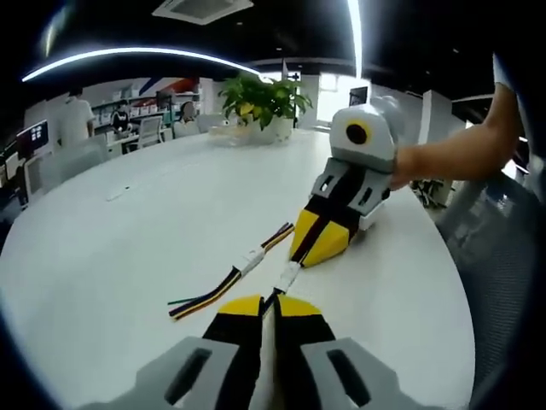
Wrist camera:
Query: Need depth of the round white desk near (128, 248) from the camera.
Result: Close to 15.5 cm.
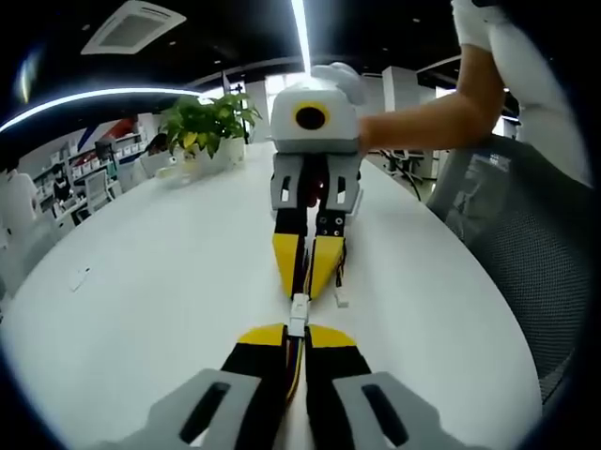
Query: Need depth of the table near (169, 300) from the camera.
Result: Close to 16.1 cm.
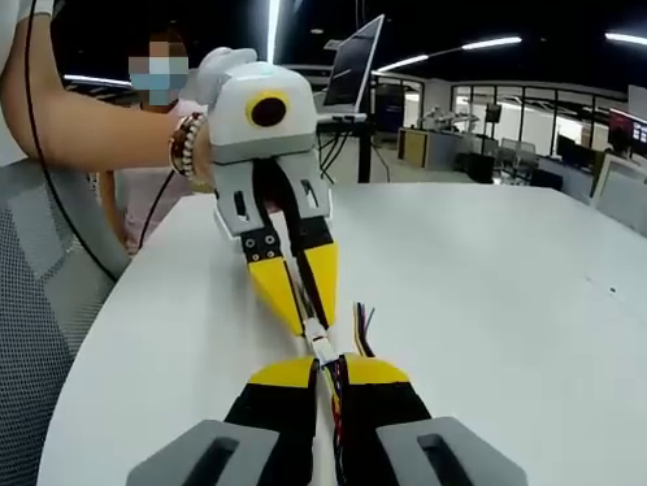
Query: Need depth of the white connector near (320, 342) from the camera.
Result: Close to 14.0 cm.
